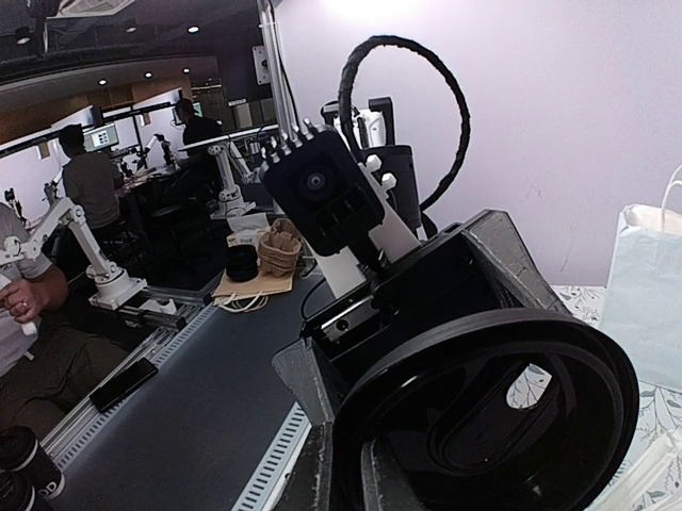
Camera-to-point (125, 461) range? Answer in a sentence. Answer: The camera is 45.9 cm from point (125, 461).
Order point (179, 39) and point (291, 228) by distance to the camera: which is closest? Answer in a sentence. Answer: Point (291, 228) is nearer the lens.
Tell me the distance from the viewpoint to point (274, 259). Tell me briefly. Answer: About 92.8 cm from the camera.
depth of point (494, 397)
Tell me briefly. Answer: Approximately 8.9 cm.
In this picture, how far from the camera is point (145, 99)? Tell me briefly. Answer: 360.0 cm from the camera.
